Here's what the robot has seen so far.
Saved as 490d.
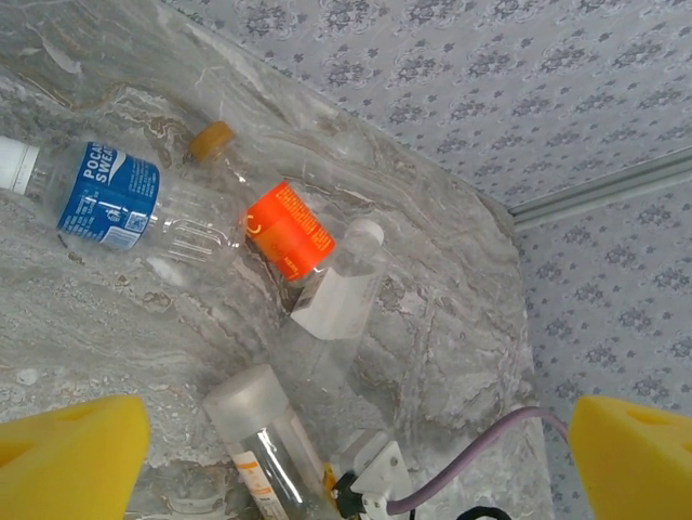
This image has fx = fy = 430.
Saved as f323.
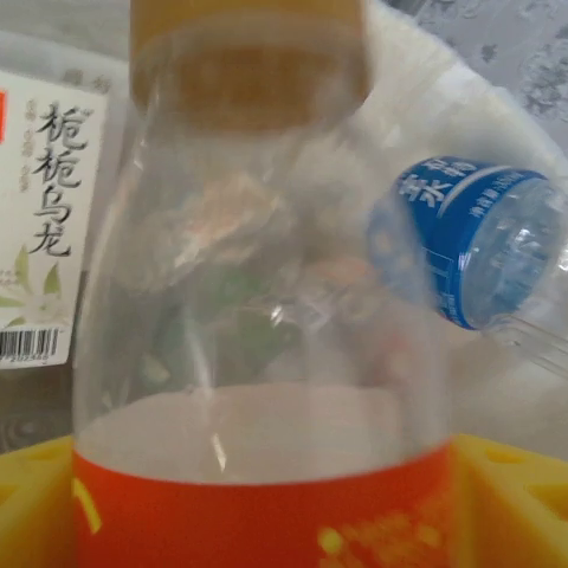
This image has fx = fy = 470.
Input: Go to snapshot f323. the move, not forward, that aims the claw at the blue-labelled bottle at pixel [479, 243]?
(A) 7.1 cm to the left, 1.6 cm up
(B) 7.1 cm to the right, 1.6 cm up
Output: (B)
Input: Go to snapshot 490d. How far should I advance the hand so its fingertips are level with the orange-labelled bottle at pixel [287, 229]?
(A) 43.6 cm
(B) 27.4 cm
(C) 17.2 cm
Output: (B)
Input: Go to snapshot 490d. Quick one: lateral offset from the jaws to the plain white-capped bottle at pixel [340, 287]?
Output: 1.5 cm to the left
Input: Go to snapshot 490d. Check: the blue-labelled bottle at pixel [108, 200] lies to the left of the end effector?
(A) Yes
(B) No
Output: (A)
